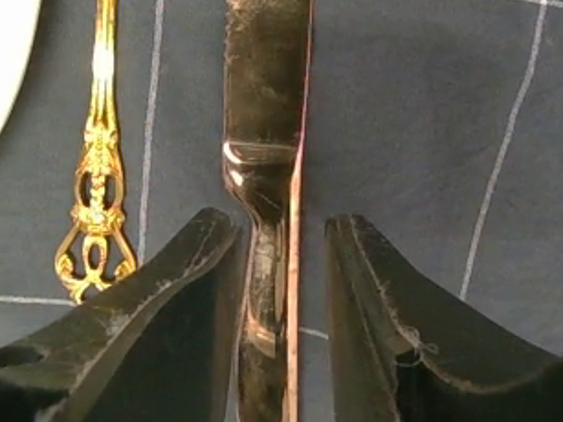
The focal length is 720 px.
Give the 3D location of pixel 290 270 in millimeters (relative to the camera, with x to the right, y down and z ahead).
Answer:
(2, 15, 183)

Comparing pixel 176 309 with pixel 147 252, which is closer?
pixel 176 309

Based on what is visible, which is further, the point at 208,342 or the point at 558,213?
the point at 558,213

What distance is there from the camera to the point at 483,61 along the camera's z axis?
168mm

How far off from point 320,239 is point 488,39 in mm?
65

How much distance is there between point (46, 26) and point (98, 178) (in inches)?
1.53

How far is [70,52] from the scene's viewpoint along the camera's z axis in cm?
16.7

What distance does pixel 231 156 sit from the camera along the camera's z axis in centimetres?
17.4

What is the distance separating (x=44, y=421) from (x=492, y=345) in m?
0.051

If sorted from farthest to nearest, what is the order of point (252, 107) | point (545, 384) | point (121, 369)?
point (252, 107)
point (121, 369)
point (545, 384)

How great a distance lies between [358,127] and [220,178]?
3.6cm

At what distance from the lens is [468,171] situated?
7.08 inches

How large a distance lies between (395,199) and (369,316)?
0.097 meters

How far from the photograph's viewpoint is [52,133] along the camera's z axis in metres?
0.175

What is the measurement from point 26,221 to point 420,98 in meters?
0.104

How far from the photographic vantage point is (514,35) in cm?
16.5

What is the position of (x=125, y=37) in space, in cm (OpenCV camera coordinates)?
(-3.6, -4.1, 16.6)

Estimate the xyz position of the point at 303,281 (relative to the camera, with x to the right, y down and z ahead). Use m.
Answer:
(0.006, 0.018, 0.193)

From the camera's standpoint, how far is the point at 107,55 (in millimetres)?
167

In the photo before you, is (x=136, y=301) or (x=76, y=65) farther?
(x=76, y=65)

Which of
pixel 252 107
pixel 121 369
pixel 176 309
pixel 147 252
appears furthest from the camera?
pixel 147 252

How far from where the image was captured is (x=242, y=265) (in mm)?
173

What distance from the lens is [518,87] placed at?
171mm
